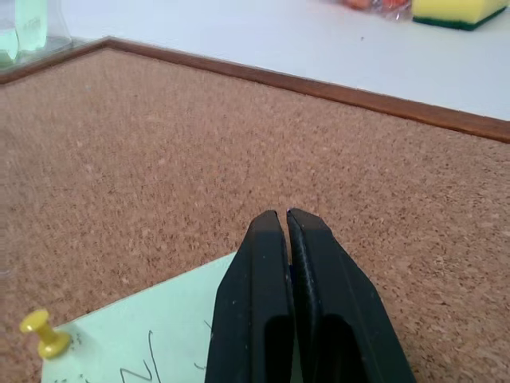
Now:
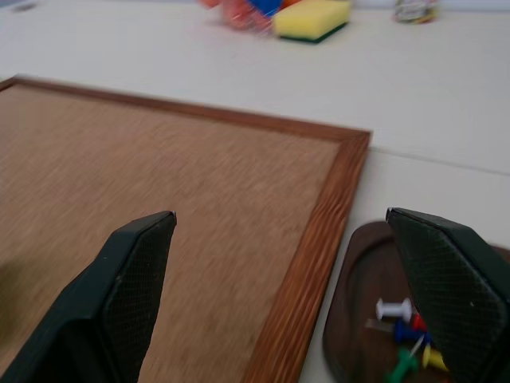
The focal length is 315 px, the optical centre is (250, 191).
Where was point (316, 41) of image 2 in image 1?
[471, 27]
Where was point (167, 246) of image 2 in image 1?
on the gripper
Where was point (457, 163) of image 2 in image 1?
out of view
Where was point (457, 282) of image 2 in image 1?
on the gripper
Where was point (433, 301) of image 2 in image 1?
on the gripper
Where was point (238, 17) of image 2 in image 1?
out of view
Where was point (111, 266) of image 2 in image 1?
on the gripper
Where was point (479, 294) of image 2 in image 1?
on the gripper
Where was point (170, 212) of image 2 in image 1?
on the gripper
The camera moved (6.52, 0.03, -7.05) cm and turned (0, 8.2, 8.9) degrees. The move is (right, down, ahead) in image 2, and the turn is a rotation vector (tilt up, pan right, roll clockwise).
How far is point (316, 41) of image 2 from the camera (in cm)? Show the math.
Same point in image 1: (471, 27)
Lens distortion: small
With the camera's turn undone = (471, 27) rotated by (0, -8.2, -8.9) degrees = (385, 13)
Parallax in x = 385 - 316 = 69 px
Pixels from centre = 385 - 250 = 135 px
Depth = (focal length * move right - pixels from centre * move ahead) / parallax = (315 * 6.52 - 135 * (-7.05)) / 69 = (2053.8 - (-951.75)) / 69 = 3005.55 / 69 = 43.6 cm
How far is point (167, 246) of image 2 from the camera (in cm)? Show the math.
Same point in image 1: it moves with the camera, so can't triangulate
Depth by eye ~ 9.3 cm
